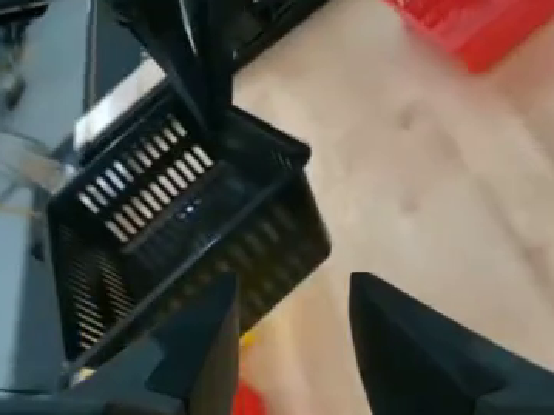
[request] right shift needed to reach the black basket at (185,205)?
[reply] nope
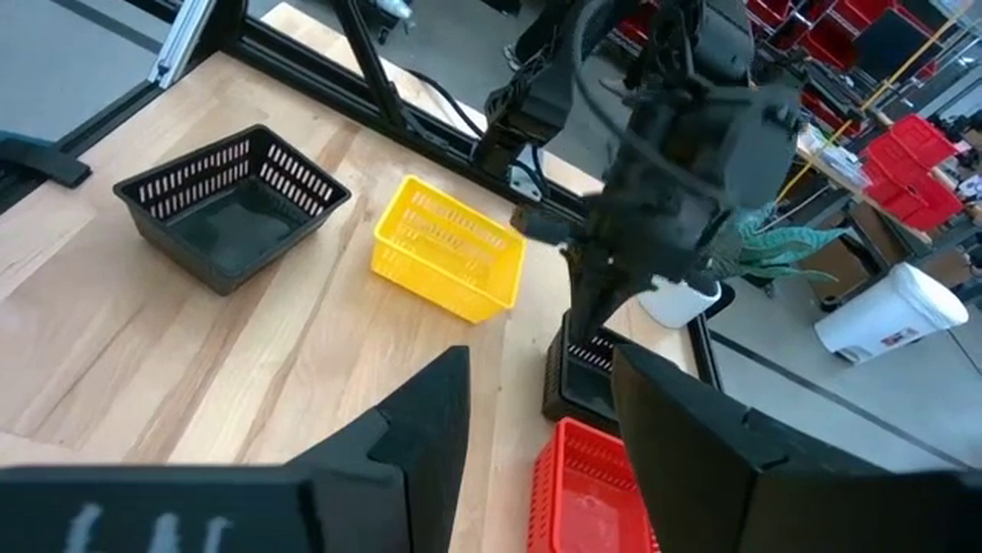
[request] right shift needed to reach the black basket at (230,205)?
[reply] nope
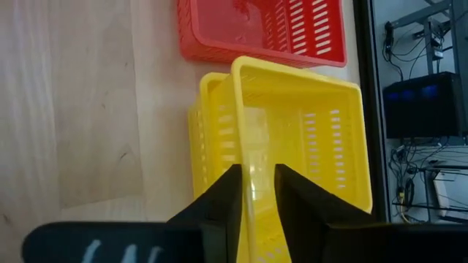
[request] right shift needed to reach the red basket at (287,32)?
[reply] yep
